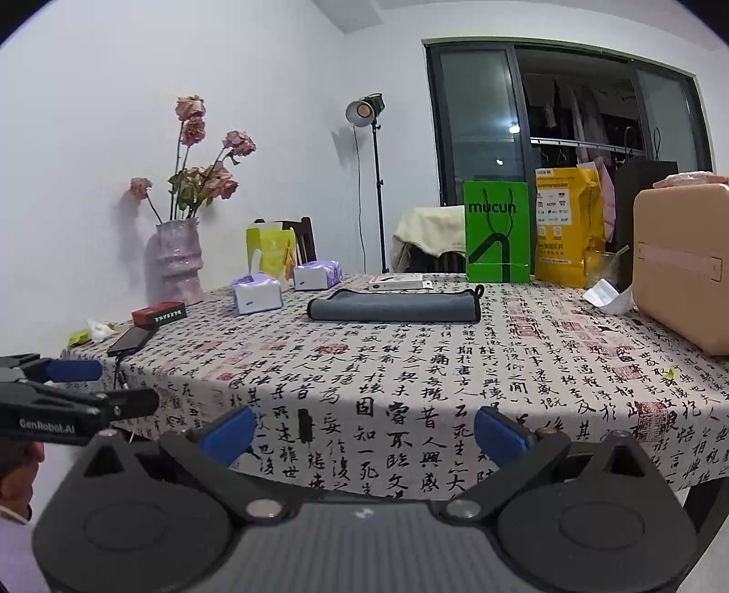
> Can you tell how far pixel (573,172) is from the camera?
Depth: 66 cm.
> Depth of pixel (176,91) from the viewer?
The camera is 76 cm from pixel (176,91).
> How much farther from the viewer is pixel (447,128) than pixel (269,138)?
Around 76 cm, I think.
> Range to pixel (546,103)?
About 255 cm from the camera.
